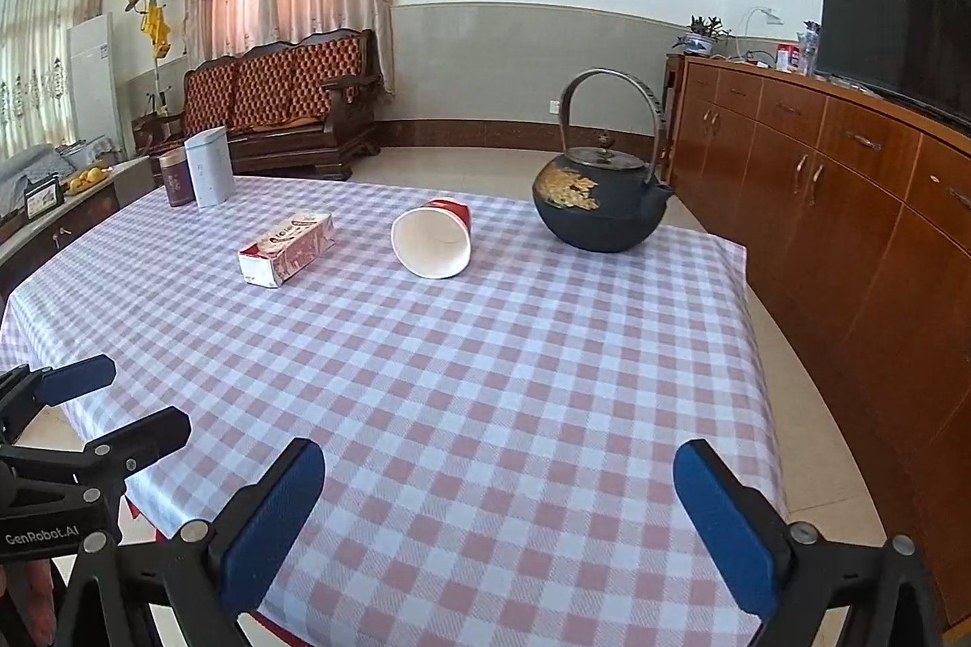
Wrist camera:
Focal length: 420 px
gripper aperture needed for the red paper cup? A rough figure will do. Reply in plain English.
=> The physical width of the red paper cup comes out to 7 cm.
Of the wooden sofa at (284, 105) and the small red-and-white carton, which is a longer way from the camera? Reply in plain English.
=> Of the wooden sofa and the small red-and-white carton, the more remote from the camera is the wooden sofa.
Estimate the distance that separates the black iron teapot at (600, 206) and the checked tablecloth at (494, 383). A rough figure will do. Reply in plain English.
=> Measured in 3D, the distance from the black iron teapot to the checked tablecloth is 21 cm.
how far away is the checked tablecloth from the camera in this shot
A rough figure will do. Reply in plain English.
=> In camera coordinates, the checked tablecloth has a depth of 28 cm.
